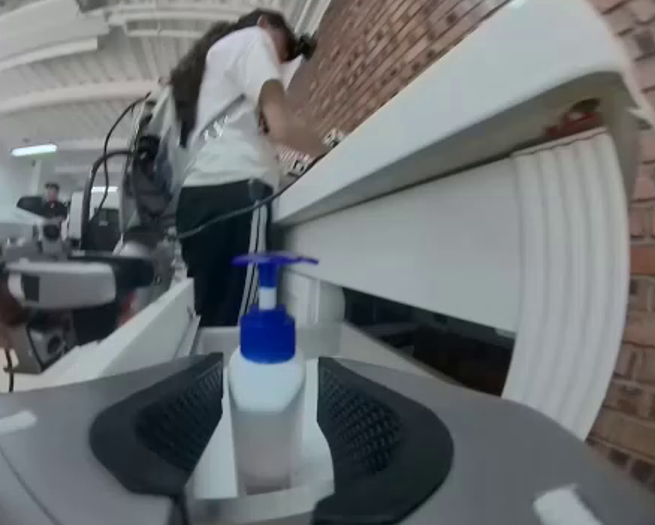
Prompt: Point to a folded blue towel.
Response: not in frame

Prompt: Find the distance between the bottle and the camera.
Response: approximately 8.4 cm

Prompt: From the camera, how far is the point at (x=386, y=163)?
Response: approximately 15.3 cm

